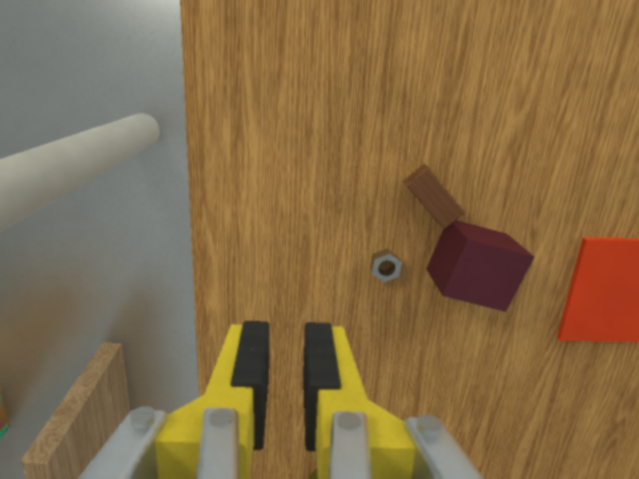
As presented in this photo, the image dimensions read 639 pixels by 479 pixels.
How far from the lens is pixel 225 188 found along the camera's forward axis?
0.409 metres

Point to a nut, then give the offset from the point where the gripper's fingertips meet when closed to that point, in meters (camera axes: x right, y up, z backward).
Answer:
(389,272), offset (0.075, 0.001, -0.311)

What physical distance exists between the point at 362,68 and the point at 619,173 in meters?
0.245

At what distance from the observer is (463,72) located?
38.2 cm

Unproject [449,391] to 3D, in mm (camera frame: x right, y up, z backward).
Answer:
(139, -165, -504)

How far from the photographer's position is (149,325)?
143.8 centimetres

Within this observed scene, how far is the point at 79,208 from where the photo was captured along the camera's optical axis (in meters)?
1.281

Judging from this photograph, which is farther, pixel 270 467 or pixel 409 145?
pixel 270 467

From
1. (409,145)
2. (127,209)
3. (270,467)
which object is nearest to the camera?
(409,145)

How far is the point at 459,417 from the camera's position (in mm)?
517

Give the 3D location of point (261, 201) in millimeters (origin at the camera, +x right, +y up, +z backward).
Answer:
(-55, 35, -415)

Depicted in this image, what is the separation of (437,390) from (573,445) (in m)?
0.176

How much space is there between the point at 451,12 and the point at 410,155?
0.374 feet

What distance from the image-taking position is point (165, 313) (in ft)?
4.671

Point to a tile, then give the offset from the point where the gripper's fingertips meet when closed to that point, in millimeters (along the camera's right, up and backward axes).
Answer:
[630,289], offset (303, -16, -330)

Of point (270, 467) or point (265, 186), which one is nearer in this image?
point (265, 186)

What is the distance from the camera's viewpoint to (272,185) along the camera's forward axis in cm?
41.0

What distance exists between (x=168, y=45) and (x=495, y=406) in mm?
1091

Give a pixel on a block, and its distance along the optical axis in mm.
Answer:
[478, 265], 388 mm

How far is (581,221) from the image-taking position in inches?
17.17
